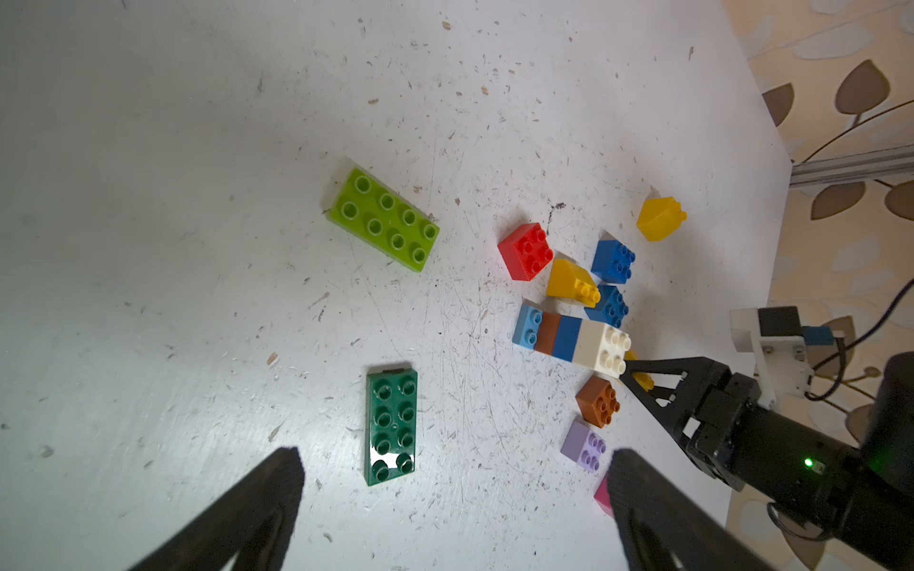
Query: If the image is split into two equal columns numbered 0 and 1 from the right, which holds the brown square brick @ x=598, y=400, column 1 or column 0?
Result: column 0
Query: If the image were rotated by 180 degrees, would the dark green oblong brick @ x=391, y=427 lie to the left or right of the brown square brick @ x=598, y=400?
Result: right
Query: Which wording, farther from or closer to, turns 'the brown square brick @ x=598, y=400 is ___ the lens than the dark green oblong brick @ x=391, y=427' into an incorrect statement?
Result: closer to
Query: To drag a selection box from the center of the lime green oblong brick @ x=384, y=217 to the center of the dark green oblong brick @ x=391, y=427 in top-origin pixel coordinates, would the y displacement be negative or positive?
Result: positive
